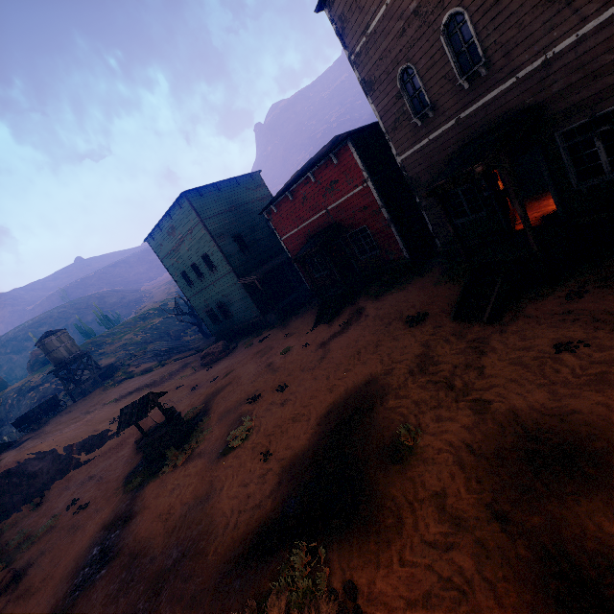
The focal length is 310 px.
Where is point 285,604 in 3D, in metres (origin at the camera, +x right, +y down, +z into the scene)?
(-0.30, 4.17, 4.30)

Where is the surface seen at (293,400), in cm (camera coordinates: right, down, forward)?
(-47, 313, 1028)

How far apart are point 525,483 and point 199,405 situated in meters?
14.3

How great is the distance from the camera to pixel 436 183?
342 inches

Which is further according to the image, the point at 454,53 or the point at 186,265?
the point at 186,265

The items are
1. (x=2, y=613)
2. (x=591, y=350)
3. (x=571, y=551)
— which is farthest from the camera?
(x=2, y=613)

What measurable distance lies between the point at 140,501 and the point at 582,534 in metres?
11.3

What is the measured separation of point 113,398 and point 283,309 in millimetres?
15386

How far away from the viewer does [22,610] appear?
809 centimetres

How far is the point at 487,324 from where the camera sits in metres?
8.09

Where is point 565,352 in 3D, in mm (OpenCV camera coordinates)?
(4958, 874, 5887)

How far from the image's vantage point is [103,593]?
276 inches

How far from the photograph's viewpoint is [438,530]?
4324 millimetres

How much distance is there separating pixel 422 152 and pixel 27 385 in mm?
51401

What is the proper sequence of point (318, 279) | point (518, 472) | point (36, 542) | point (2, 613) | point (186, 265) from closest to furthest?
point (518, 472)
point (2, 613)
point (36, 542)
point (318, 279)
point (186, 265)

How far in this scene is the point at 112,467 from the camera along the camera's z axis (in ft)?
46.5

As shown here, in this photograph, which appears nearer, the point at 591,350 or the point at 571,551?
the point at 571,551

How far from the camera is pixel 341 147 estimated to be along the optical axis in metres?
14.0

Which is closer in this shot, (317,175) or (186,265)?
(317,175)

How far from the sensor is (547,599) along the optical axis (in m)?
3.23

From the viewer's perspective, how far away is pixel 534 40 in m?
7.06

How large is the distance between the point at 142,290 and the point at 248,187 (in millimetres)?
65108

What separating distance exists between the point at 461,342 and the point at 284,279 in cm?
1885
